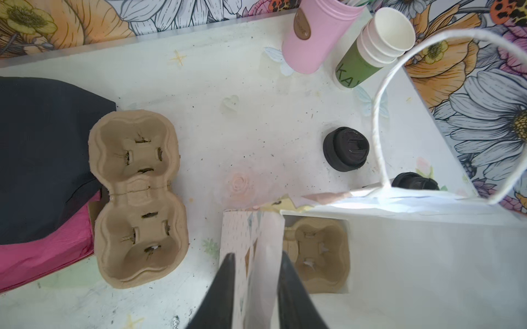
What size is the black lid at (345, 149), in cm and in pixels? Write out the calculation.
Real span ≈ 8.7 cm
Endpoints: (338, 170), (352, 129)
Span in pixels = √((352 - 338)² + (170 - 129)²) = 43 px
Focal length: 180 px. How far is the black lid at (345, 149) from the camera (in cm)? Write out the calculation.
Depth = focal length · real span / span in pixels = 180 · 8.7 / 43 = 36.4 cm
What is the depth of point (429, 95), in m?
0.571
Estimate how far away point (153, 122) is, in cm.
27.7
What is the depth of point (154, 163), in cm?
29.4
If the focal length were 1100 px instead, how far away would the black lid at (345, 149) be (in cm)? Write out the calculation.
Depth = focal length · real span / span in pixels = 1100 · 8.7 / 43 = 222.6 cm
